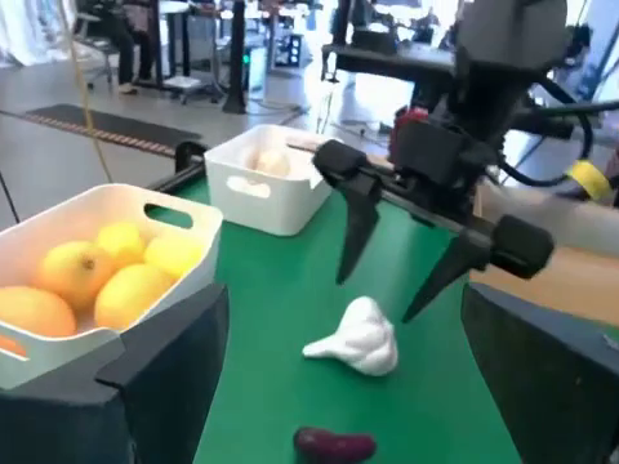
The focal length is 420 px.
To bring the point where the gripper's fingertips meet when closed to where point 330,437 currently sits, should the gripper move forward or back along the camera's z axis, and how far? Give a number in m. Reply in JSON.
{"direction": "forward", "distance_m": 0.164}

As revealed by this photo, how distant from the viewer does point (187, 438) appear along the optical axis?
8.1cm

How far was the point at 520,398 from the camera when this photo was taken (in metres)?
0.08

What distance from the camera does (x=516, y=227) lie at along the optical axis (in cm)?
27.8

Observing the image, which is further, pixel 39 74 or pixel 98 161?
pixel 39 74

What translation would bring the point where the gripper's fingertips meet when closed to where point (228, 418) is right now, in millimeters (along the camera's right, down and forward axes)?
(-68, 114, 190)

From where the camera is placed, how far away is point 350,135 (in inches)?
143.44

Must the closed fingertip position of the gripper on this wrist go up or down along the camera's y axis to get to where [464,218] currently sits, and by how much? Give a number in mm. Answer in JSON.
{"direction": "up", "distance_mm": 30}

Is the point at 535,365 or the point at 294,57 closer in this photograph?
the point at 535,365

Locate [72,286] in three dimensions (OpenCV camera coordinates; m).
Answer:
(-0.184, 0.043, 0.322)

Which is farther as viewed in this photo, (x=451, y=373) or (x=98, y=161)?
(x=98, y=161)

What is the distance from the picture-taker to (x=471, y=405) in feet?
1.09

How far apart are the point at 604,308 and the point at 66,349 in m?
0.49

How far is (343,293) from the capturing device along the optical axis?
0.44 m

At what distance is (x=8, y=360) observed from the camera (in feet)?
0.87

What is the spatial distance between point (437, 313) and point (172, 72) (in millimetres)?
4970

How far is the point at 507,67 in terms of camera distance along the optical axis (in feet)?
0.81

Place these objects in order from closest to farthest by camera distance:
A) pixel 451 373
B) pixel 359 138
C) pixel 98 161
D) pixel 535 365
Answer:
pixel 535 365
pixel 451 373
pixel 98 161
pixel 359 138

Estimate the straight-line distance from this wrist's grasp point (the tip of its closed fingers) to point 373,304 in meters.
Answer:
0.24

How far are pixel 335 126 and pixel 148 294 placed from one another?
3587mm

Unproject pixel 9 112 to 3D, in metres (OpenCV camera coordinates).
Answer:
(-2.529, -1.007, 3.487)

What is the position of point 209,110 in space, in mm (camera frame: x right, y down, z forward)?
(-1003, -1223, 4194)

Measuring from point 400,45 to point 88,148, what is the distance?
97.42 inches

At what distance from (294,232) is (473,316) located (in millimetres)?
438

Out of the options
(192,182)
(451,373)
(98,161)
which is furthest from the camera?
(98,161)

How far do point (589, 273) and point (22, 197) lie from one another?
8.658ft

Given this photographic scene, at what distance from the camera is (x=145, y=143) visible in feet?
10.44
